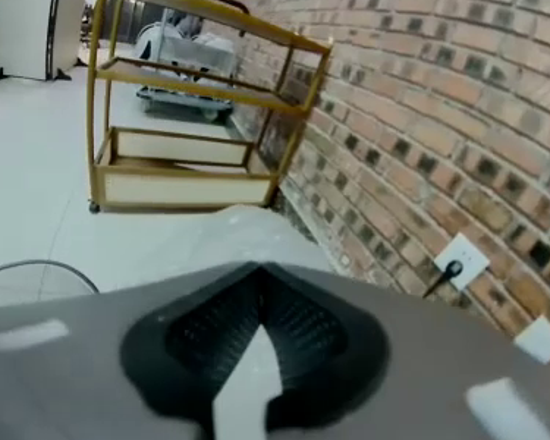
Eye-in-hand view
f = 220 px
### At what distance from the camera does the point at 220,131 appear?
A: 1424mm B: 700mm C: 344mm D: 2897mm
A

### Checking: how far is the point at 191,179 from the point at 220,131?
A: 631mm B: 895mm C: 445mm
B

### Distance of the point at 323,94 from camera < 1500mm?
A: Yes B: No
A

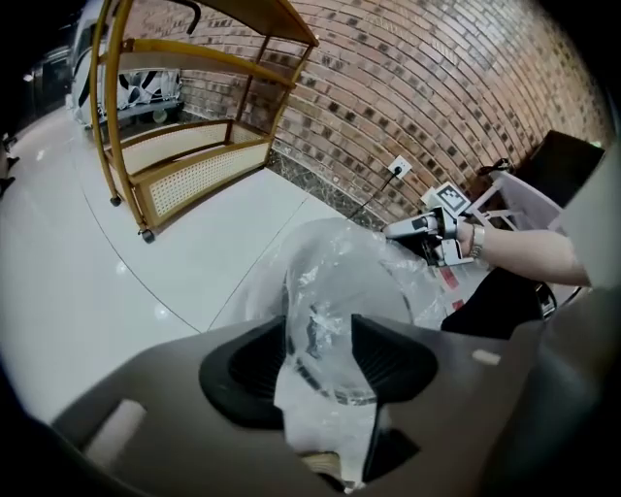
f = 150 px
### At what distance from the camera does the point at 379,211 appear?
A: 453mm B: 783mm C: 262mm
B

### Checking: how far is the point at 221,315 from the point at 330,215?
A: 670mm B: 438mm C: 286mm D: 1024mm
A

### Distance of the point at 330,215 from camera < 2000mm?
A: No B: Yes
B

